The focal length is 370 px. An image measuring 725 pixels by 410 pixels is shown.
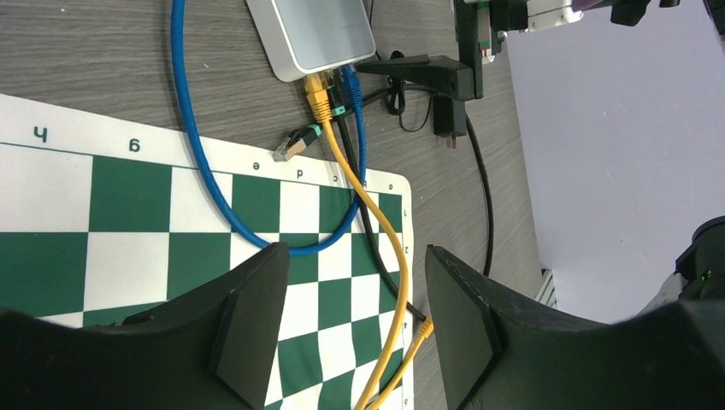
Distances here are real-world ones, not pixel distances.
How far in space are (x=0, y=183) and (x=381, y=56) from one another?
0.989 ft

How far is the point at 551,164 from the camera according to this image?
697 mm

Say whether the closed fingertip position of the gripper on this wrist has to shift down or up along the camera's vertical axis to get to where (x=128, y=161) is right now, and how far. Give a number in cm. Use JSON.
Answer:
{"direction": "up", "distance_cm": 4.1}

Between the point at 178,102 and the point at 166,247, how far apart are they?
0.082 m

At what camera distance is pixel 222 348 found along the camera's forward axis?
0.078m

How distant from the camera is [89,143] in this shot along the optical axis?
176mm

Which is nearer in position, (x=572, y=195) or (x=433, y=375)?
(x=433, y=375)

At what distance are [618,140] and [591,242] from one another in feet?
0.655

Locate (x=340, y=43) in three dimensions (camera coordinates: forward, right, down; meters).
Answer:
(0.283, -0.017, -0.125)

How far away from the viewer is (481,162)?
52.0cm

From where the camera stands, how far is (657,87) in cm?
56.9

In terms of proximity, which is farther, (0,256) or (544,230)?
(544,230)

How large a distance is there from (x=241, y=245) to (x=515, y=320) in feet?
0.647

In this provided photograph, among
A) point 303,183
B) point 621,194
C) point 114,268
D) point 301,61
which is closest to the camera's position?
point 114,268

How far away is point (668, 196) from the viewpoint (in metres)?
0.609

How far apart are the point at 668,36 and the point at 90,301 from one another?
75.0 centimetres

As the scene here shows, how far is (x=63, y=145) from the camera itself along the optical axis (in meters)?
0.169

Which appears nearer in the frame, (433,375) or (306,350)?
(306,350)

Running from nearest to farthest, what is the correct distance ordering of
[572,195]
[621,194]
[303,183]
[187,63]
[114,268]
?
1. [114,268]
2. [187,63]
3. [303,183]
4. [621,194]
5. [572,195]

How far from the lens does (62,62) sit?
0.562 feet

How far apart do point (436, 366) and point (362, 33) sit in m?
0.348

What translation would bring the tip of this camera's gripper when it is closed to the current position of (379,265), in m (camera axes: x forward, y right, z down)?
(0.184, 0.018, 0.035)

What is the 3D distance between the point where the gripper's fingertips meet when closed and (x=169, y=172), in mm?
123

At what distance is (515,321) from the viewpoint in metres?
0.068

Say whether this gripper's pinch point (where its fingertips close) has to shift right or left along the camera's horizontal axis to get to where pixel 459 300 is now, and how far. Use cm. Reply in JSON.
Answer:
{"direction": "right", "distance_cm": 2.8}

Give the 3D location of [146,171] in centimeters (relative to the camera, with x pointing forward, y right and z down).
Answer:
(19.5, -11.5, -1.8)

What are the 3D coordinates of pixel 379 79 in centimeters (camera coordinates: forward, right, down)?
(35.6, 1.6, -12.2)
